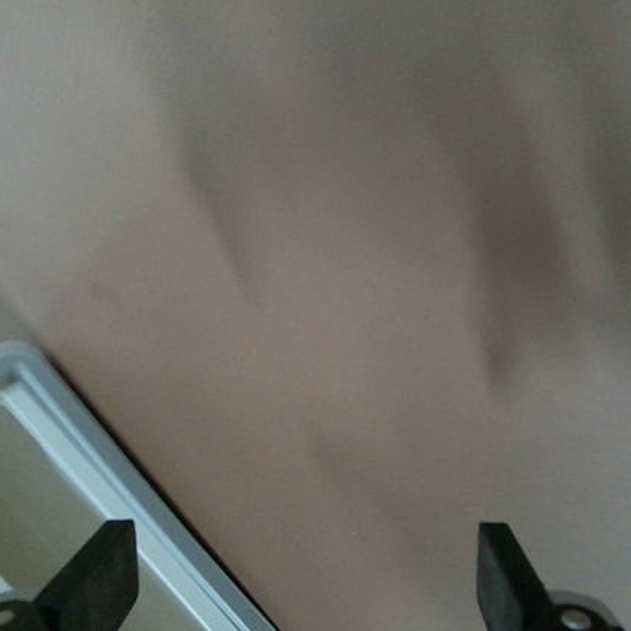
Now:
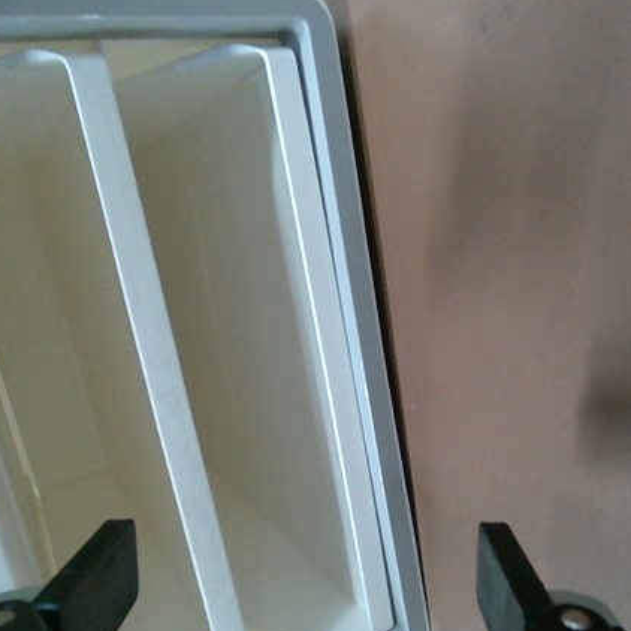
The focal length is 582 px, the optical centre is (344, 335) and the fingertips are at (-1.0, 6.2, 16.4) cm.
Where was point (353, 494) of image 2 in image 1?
out of view
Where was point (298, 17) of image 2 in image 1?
[14, 360]
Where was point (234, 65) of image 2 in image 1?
out of view
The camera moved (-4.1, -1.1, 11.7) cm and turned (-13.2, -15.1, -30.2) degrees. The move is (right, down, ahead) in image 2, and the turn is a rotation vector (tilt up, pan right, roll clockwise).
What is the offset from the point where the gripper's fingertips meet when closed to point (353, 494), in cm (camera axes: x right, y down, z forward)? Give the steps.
In image 1: out of view, so can't triangulate
Depth by eye: about 24.4 cm
Right of the camera = (x - centre x) * depth / focal length = (353 - 344) * 24.4 / 582 = 0.4 cm
Down from the camera = (y - centre y) * depth / focal length = (494 - 335) * 24.4 / 582 = 6.7 cm
From the fingertips = (right, down, depth) - fingertips = (0.4, 6.7, 24.4) - (-1.0, 6.2, 16.4) = (1.4, 0.5, 8.0) cm
Is that point where the fingertips would close? no
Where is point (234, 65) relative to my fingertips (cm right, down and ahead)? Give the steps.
In image 1: out of view, so can't triangulate
Depth by eye: about 21.1 cm
Right of the camera = (x - centre x) * depth / focal length = (234 - 344) * 21.1 / 582 = -4.0 cm
Down from the camera = (y - centre y) * depth / focal length = (65 - 335) * 21.1 / 582 = -9.8 cm
From the fingertips = (right, down, depth) - fingertips = (-4.0, -9.8, 21.1) - (-1.0, 6.2, 16.4) = (-3.0, -16.0, 4.7) cm
Is that point where the fingertips would close? no
